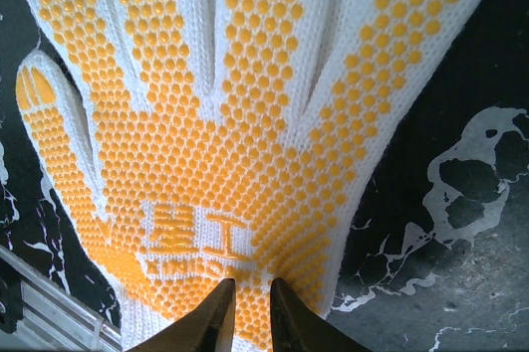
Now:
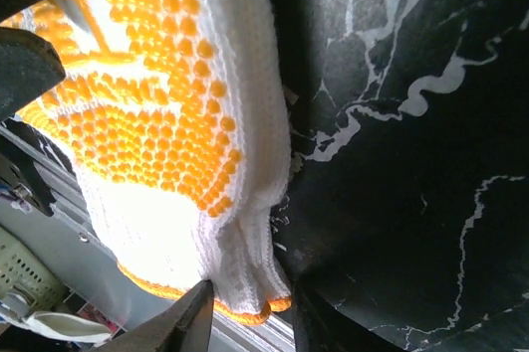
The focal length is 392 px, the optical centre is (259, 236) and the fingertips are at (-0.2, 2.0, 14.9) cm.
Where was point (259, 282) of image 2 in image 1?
out of view
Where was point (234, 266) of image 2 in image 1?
out of view
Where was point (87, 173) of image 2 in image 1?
[154, 314]
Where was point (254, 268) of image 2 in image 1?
out of view
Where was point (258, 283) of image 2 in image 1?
out of view
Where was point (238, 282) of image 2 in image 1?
out of view
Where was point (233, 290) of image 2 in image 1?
out of view
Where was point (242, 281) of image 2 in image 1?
out of view
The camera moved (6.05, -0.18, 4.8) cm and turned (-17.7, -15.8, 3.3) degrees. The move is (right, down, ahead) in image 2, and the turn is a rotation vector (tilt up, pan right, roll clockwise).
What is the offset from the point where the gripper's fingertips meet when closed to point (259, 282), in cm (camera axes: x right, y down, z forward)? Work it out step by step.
Same point in image 1: out of view, so can't triangulate
Depth ~ 13.8 cm
Right of the camera = (x - centre x) * depth / focal length = (259 - 259) * 13.8 / 392 = 0.0 cm
Down from the camera = (y - centre y) * depth / focal length = (282 - 236) * 13.8 / 392 = 1.6 cm
From the fingertips = (right, down, depth) - fingertips = (0.0, 1.6, 13.8) - (-0.2, 2.0, 14.9) = (0.2, -0.4, -1.1) cm
If I closed now, would that point be between the fingertips? maybe
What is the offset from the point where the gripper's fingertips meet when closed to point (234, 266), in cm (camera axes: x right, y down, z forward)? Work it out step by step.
Same point in image 1: out of view, so can't triangulate
Depth ~ 12.9 cm
Right of the camera = (x - centre x) * depth / focal length = (234 - 259) * 12.9 / 392 = -0.8 cm
Down from the camera = (y - centre y) * depth / focal length = (266 - 236) * 12.9 / 392 = 1.0 cm
From the fingertips = (right, down, depth) - fingertips = (-0.8, 1.0, 12.9) - (-0.2, 2.0, 14.9) = (-0.6, -1.0, -2.0) cm
If I closed now, would that point be between the fingertips? no
